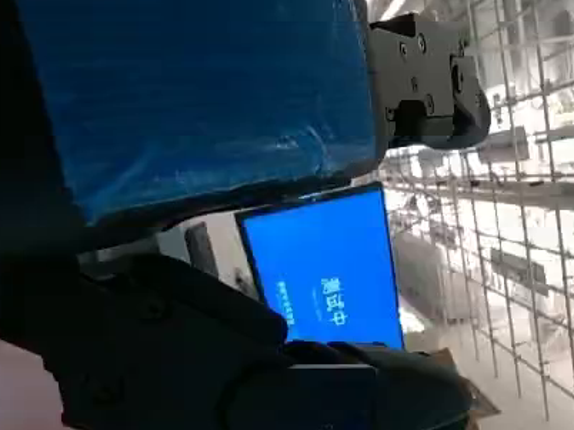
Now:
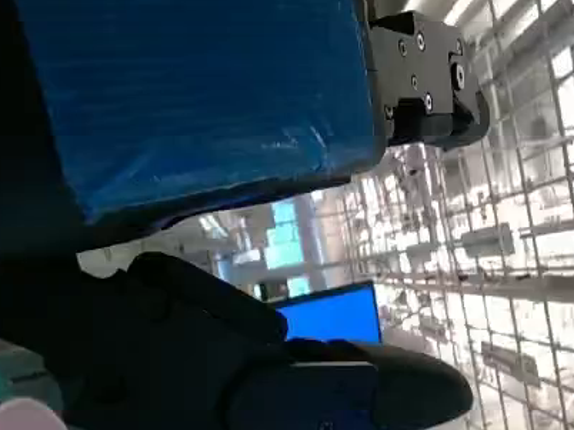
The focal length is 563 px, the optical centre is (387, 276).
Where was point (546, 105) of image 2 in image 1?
out of view
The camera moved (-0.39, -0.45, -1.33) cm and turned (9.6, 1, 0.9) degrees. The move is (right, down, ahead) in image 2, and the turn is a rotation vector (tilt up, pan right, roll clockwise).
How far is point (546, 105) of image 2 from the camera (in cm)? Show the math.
Same point in image 1: out of view, so can't triangulate
Depth ≈ 349.0 cm
